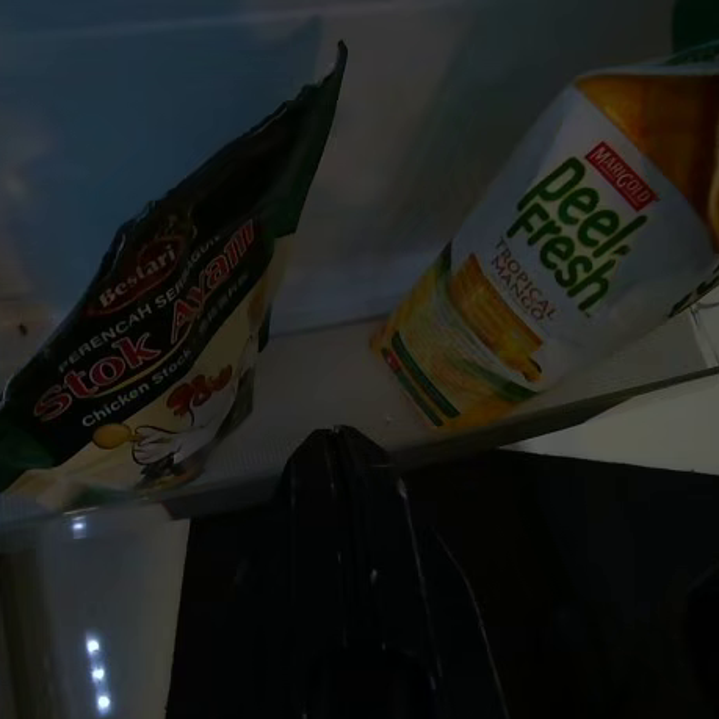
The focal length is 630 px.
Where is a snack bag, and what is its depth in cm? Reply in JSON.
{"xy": [639, 195], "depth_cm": 15.7}
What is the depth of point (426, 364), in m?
0.278
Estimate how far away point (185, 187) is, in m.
0.150
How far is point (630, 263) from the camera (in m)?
0.167
